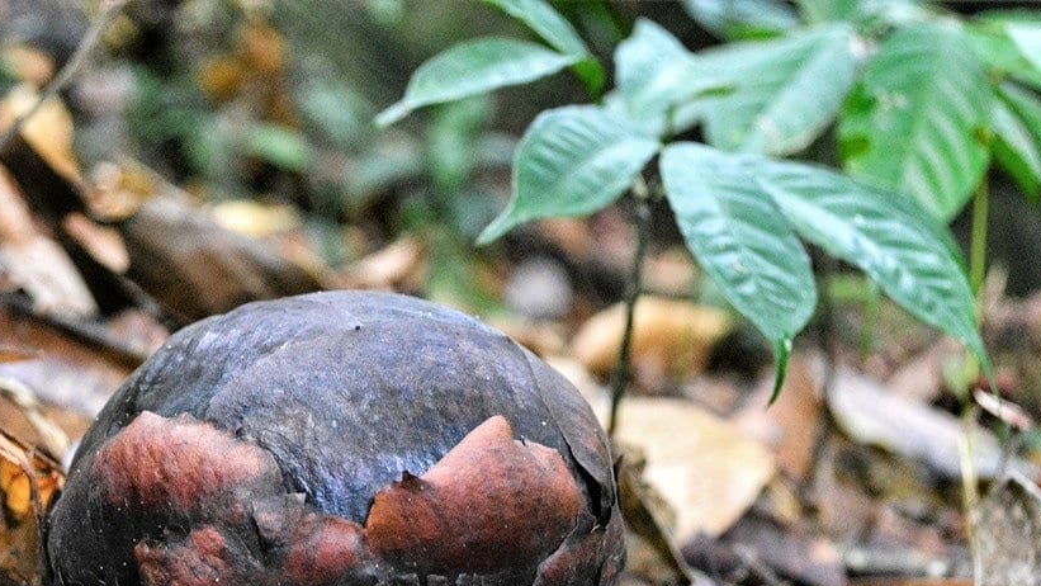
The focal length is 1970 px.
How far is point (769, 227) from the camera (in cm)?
54.8
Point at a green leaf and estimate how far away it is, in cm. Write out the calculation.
Pixel: (878, 241)
Opposite edges: (747, 157), (984, 354)
Size in pixels = √((984 - 747)² + (354 - 157)²) = 308 px
Real size ≈ 8.9 cm
Distance = focal length × real size / size in pixels = 1970 × 8.9 / 308 = 56.9 cm
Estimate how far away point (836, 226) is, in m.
0.572
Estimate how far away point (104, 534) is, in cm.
44.4
